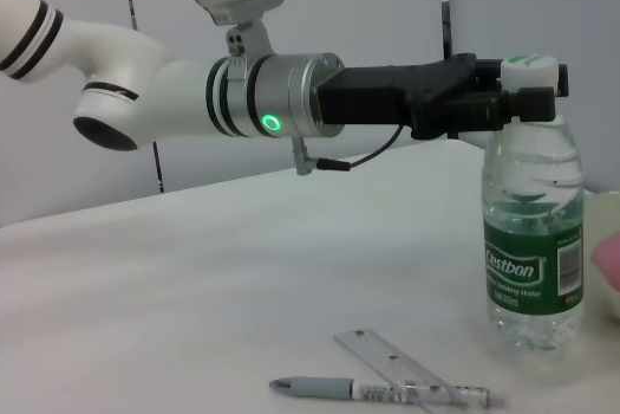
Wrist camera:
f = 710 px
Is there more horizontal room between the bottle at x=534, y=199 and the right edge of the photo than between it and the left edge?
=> no
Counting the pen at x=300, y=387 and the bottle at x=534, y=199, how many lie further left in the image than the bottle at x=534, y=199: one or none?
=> one
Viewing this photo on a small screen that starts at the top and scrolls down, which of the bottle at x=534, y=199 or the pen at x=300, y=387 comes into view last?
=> the pen
